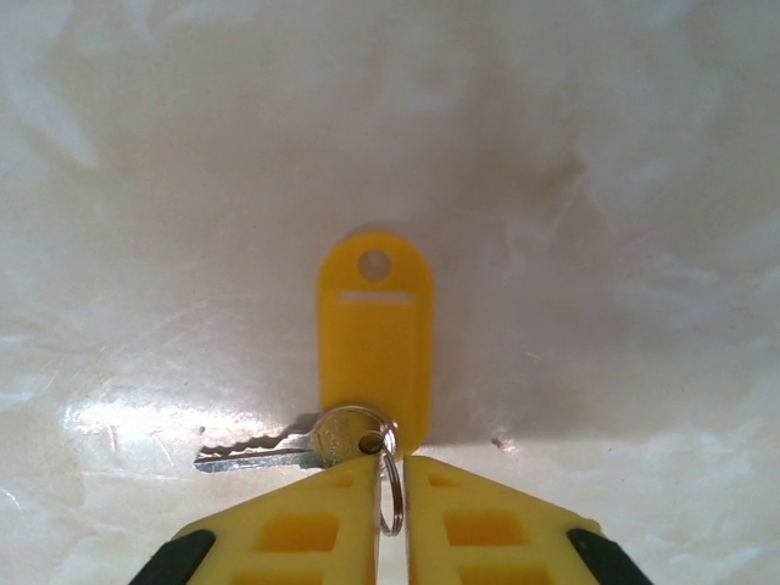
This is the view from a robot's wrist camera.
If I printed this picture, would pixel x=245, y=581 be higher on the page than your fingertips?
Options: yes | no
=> no
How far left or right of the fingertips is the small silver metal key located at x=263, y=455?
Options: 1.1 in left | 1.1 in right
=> 1.1 in left
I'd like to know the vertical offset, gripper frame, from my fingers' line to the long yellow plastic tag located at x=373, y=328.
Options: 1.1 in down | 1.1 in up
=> 1.1 in up
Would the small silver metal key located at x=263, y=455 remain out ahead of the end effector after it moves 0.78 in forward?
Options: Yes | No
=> No
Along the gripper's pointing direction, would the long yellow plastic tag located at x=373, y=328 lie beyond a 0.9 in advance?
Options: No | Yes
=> No
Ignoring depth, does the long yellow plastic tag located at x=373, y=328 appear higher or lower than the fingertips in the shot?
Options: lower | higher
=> higher
